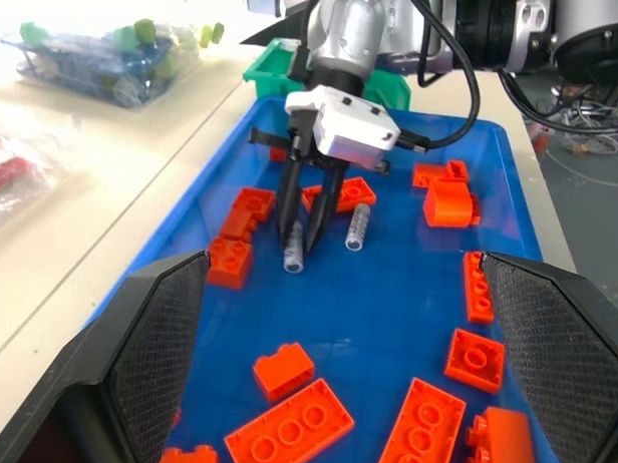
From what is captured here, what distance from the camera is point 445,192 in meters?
0.323

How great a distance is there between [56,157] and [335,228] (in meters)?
0.300

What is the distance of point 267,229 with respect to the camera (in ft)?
1.079

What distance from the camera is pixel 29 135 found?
404 millimetres

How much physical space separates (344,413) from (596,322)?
16.3 cm

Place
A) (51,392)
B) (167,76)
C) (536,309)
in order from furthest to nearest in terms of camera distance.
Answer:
(167,76) → (536,309) → (51,392)

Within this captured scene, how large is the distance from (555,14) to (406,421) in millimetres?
282

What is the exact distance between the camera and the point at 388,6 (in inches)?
10.97

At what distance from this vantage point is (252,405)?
22.2 cm

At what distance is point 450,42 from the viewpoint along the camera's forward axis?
10.25 inches

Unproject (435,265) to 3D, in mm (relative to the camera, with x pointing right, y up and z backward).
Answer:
(97, -26, -303)

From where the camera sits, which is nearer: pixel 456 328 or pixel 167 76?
pixel 456 328

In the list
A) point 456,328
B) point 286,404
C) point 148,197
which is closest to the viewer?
point 286,404

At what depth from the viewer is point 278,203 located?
29.9cm

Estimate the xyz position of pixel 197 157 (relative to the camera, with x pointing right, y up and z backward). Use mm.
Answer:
(-123, 81, -433)

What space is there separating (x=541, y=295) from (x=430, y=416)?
15.7 cm

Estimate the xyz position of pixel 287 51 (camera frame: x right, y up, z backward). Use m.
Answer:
(-0.027, 0.221, -0.485)

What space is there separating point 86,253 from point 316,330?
20.5cm

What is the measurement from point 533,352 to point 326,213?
0.227 m

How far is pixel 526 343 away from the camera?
3.28 inches

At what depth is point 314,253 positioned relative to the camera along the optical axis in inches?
12.27

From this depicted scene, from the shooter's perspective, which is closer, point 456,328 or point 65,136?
point 456,328

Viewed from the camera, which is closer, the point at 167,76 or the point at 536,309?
the point at 536,309
